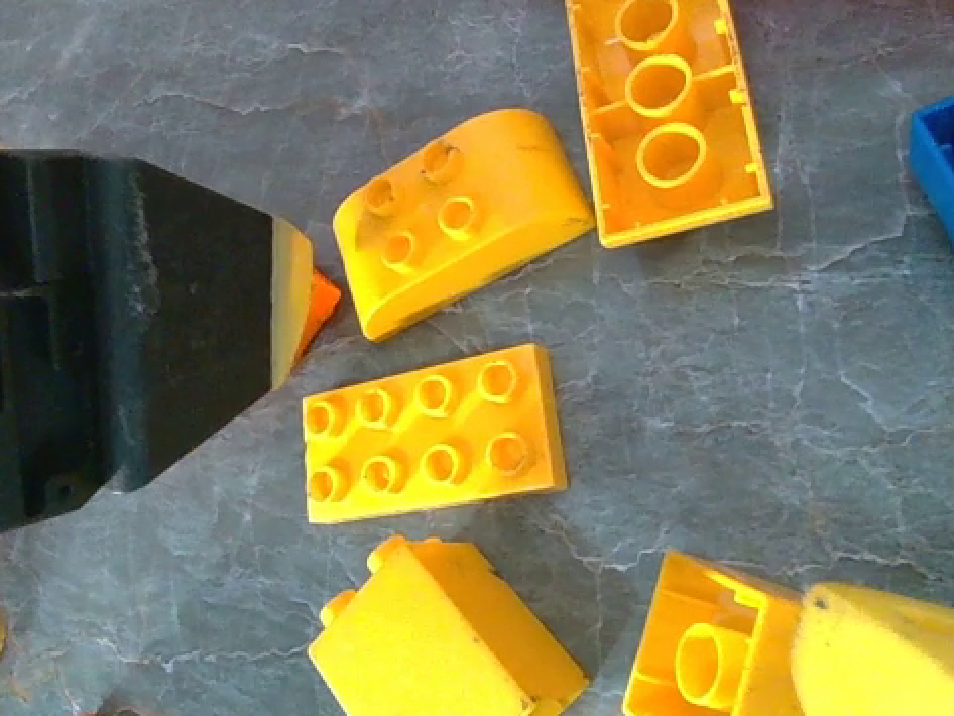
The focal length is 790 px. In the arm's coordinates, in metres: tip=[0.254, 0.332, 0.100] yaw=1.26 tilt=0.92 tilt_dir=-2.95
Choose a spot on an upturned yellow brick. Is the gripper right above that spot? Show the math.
Upturned yellow brick: pixel (710, 676)
Spot straight below the gripper: (617, 603)
Gap right in the image ≈ 0.020 m
Gap up in the image ≈ -0.010 m
Image right, in the arm's axes = (cos(yaw), sin(yaw)) = (cos(1.26), sin(1.26)) = (0.306, 0.952)
Image up, in the arm's axes = (-sin(yaw), cos(yaw)) = (-0.952, 0.306)
Move = gap right × image right + gap up × image up = 0.020 × (0.306, 0.952) + (-0.010) × (-0.952, 0.306) = (0.016, 0.016) m
New position = tip + move = (0.254, 0.332) + (0.016, 0.016) = (0.270, 0.348) m
Length of the move = √(0.016² + 0.016²) = 0.023 m
Lined up (within 0.02 m)? 0.023 ≥ 0.02, so no
